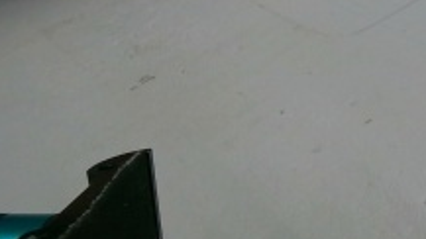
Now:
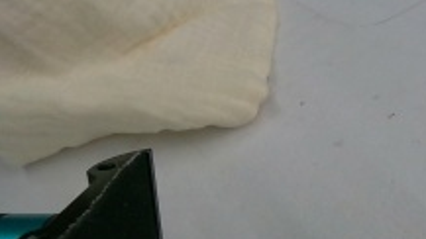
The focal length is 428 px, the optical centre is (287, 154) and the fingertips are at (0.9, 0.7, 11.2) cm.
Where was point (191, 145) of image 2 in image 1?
[174, 154]
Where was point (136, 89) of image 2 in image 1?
[120, 99]
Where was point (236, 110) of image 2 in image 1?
[218, 119]
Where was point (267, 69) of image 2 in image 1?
[248, 79]
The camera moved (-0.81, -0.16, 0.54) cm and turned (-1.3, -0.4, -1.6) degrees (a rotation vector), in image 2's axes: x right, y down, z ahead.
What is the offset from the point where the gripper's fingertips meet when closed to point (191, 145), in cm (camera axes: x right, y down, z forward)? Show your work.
Same point in image 1: (174, 154)
Lens distortion: small
Corrected for the turn = (174, 154) rotated by (1.3, 0.4, 1.6) degrees = (177, 141)
Parallax in x = 177 - 191 = -14 px
Pixels from centre = 177 - 287 = -110 px
Depth = (focal length * move right - pixels from centre * move ahead) / parallax = (428 * (-0.81) - (-110) * 0.54) / (-14) = (-346.68 - (-59.4)) / (-14) = -287.28 / (-14) = 20.5 cm
Right of the camera = (x - centre x) * depth / focal length = (191 - 287) * 20.5 / 428 = -4.6 cm
Down from the camera = (y - centre y) * depth / focal length = (145 - 154) * 20.5 / 428 = -0.4 cm
From the fingertips = (right, down, depth) - fingertips = (-4.6, -0.4, 20.5) - (0.9, 0.7, 11.2) = (-5.5, -1.1, 9.3) cm
Between the fingers? no
